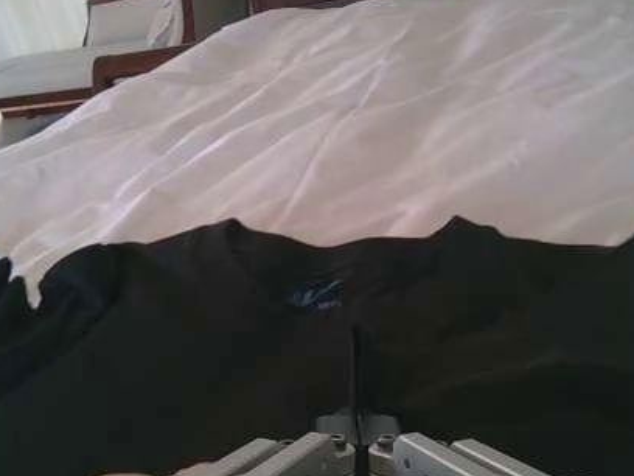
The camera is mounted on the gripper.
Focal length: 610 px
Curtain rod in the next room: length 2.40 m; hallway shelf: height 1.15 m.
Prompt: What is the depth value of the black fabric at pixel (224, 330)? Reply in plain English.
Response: I'd say 35.6 cm.

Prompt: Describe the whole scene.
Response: A black shirt is spread out on a wrinkled, pale sheet, with its neckline facing away from the camera. Metal gripper parts show at the bottom edge. In the background there is wooden furniture with light cushions.

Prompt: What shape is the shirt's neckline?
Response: A wide, shallow curve

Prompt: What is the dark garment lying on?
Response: A pale, wrinkled sheet

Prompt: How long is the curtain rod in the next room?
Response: The curtain rod is 2.40 m long.

